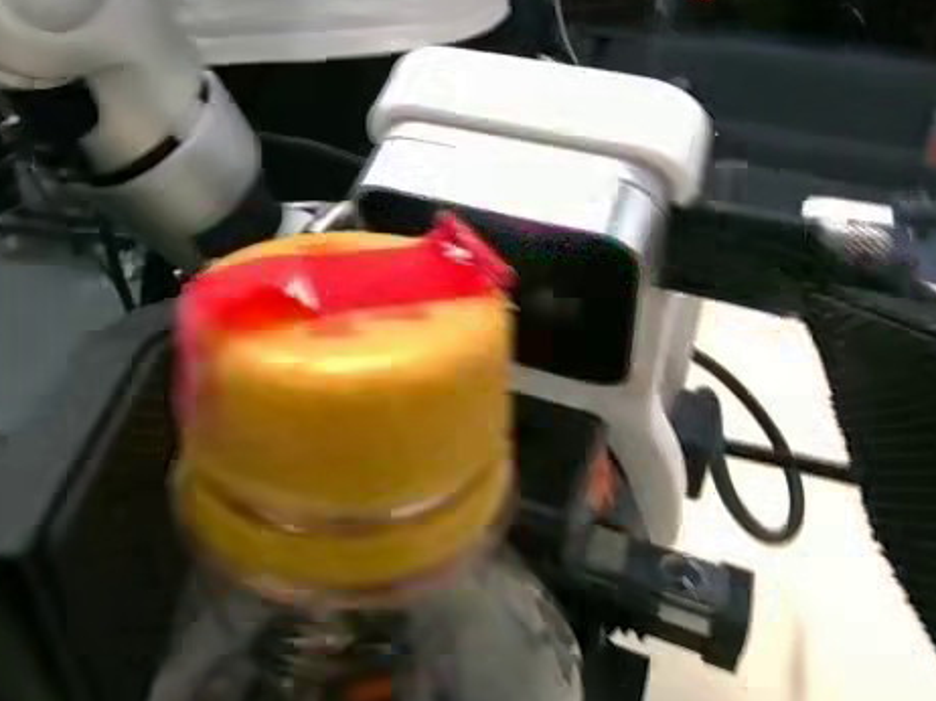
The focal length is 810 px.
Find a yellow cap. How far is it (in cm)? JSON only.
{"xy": [345, 464], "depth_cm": 6.8}
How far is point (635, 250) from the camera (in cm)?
10.8
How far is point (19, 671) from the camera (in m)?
0.060
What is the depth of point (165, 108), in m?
0.307
